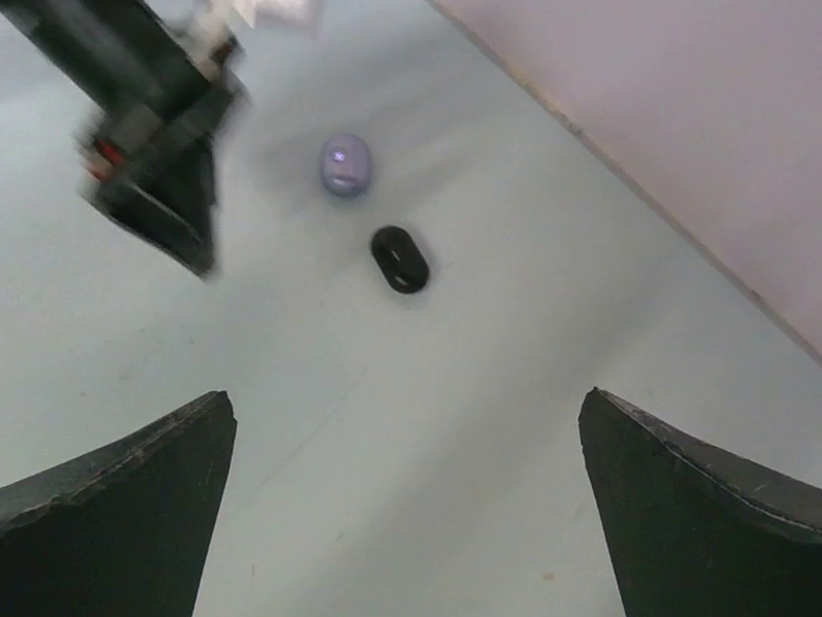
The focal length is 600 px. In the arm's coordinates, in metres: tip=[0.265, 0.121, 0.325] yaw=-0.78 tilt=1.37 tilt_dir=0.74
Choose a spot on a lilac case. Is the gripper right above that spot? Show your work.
Lilac case: pixel (344, 151)
Spot straight below the gripper: (299, 556)
Error right in the picture ~ 0.007 m
Error up in the picture ~ 0.346 m
Picture right, in the arm's axes = (cos(yaw), sin(yaw)) = (cos(-0.78), sin(-0.78)) = (0.711, -0.703)
Picture up, in the arm's axes = (-sin(yaw), cos(yaw)) = (0.703, 0.711)
Move = error right * picture right + error up * picture up = 0.007 * (0.711, -0.703) + 0.346 * (0.703, 0.711) = (0.248, 0.241) m
Goal = tip + move = (0.265, 0.121) + (0.248, 0.241) = (0.513, 0.362) m
Length of the move = sqrt(0.248**2 + 0.241**2) = 0.346 m
Lined up (within 0.02 m)? 0.346 >= 0.02, so no
